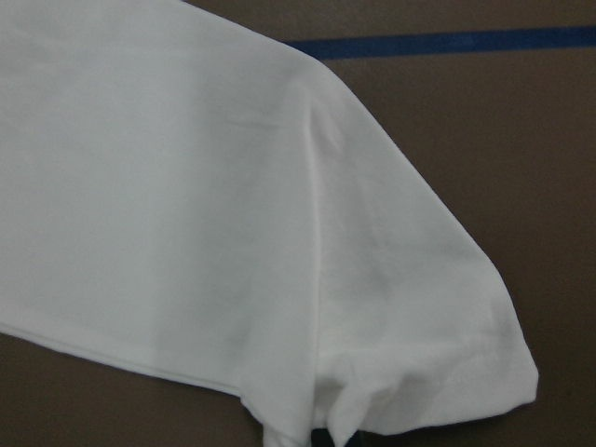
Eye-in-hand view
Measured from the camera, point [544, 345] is 170 millimeters away.
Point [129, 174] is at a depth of 196 millimeters.
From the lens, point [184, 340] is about 181 millimeters away.
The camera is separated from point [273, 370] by 171 millimeters.
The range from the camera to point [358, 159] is 187 millimeters.
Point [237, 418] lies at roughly 173 millimeters from the camera.
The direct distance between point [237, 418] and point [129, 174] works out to 116 millimeters.
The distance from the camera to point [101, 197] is 195 millimeters.
